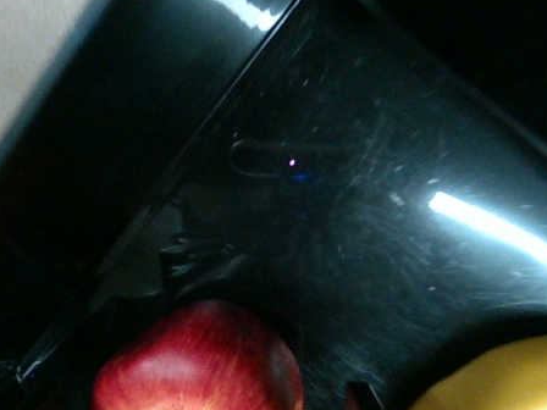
Between pixel (288, 143) and the apple at pixel (197, 409), the one that comes first in depth is the apple at pixel (197, 409).
Between pixel (307, 153) and pixel (166, 332), the one that comes first in depth is pixel (166, 332).
Between pixel (313, 90) and pixel (353, 389), the one that comes first in depth is pixel (353, 389).
Between pixel (310, 37) and pixel (452, 4), the one that comes first in depth is pixel (452, 4).
The distance separating pixel (288, 143) and the apple at pixel (197, 409) is roughly 10.3cm.
